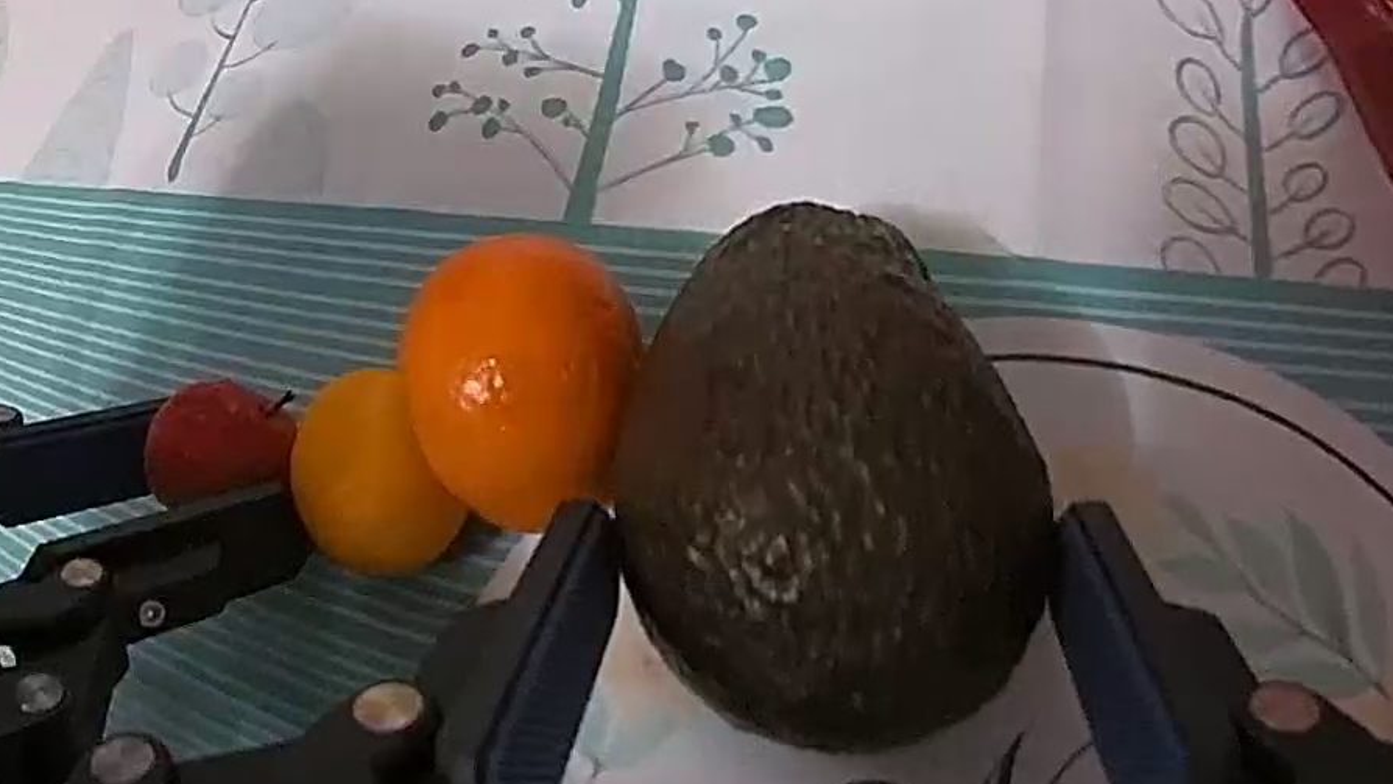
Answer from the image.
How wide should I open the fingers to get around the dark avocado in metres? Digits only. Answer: 0.052
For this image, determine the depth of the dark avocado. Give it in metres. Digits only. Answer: 0.099
